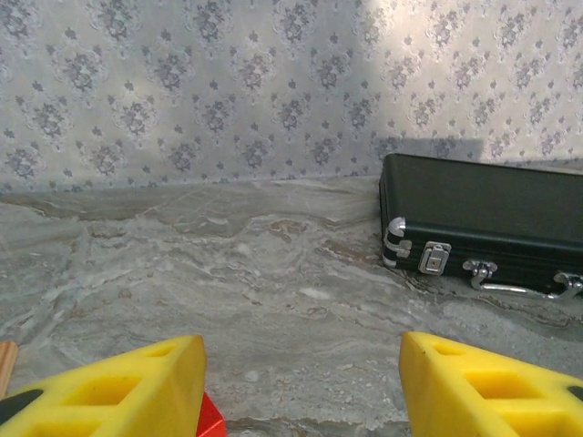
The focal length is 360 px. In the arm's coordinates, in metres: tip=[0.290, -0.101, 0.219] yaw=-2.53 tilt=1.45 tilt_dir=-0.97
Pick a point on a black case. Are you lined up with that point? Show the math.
Black case: at (483, 223)
Going straight down, the gripper lands: below the image
Error right in the image ≈ 0.209 m
Error up in the image ≈ 0.268 m
Image right, in the arm's axes = (cos(yaw), sin(yaw)) = (cos(-2.53), sin(-2.53)) = (-0.819, -0.574)
Image up, in the arm's axes = (-sin(yaw), cos(yaw)) = (0.574, -0.819)
Move = error right * image right + error up * image up = 0.209 * (-0.819, -0.574) + 0.268 * (0.574, -0.819) = (-0.017, -0.339) m
Goal = tip + move = (0.290, -0.101) + (-0.017, -0.339) = (0.273, -0.440) m
Distance to move = sqrt((-0.017)^2 + (-0.339)^2) = 0.339 m
Lined up (within 0.02 m)? 0.339 >= 0.02, so no
